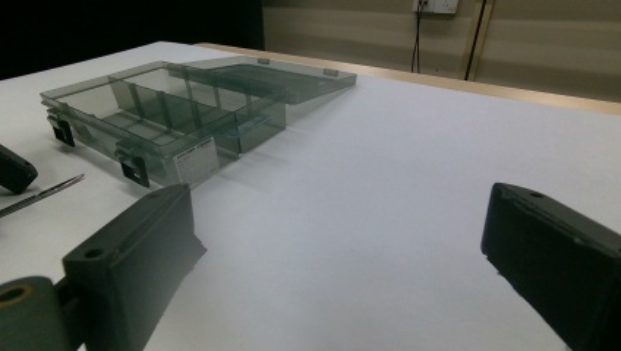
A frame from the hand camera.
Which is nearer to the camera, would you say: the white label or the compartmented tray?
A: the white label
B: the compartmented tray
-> A
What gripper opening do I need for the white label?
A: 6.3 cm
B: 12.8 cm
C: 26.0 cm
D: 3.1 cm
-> D
